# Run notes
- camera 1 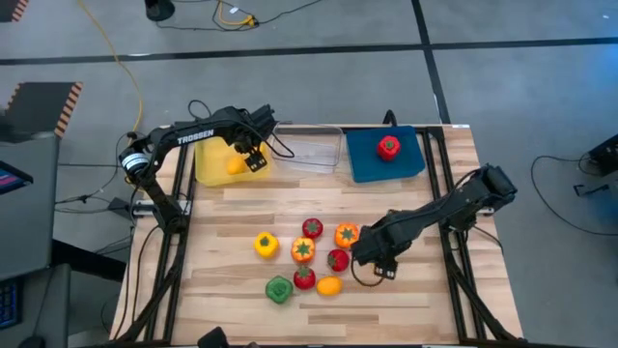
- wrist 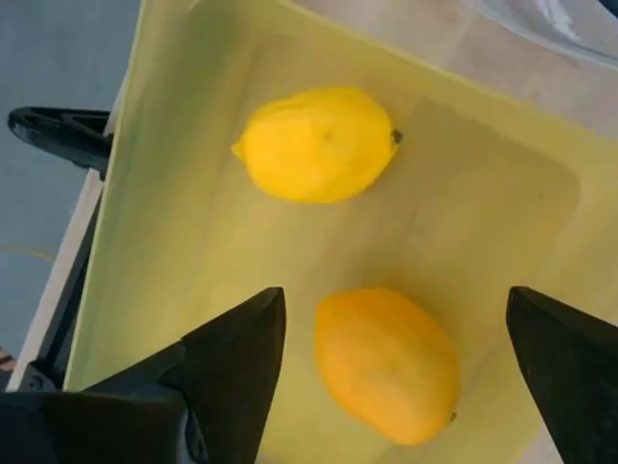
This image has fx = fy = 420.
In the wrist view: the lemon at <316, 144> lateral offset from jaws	1.0in to the left.
